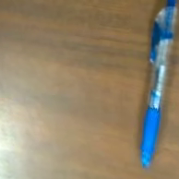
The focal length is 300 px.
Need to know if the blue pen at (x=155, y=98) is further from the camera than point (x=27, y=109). No.
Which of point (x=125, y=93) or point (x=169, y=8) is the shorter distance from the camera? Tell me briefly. Point (x=169, y=8) is closer to the camera.
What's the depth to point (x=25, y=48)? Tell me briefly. Somewhere near 262 millimeters.
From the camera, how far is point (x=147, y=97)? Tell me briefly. It's about 243 millimeters away.
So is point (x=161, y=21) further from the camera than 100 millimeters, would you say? Yes.
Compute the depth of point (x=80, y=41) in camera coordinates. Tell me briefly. Somewhere near 246 millimeters.
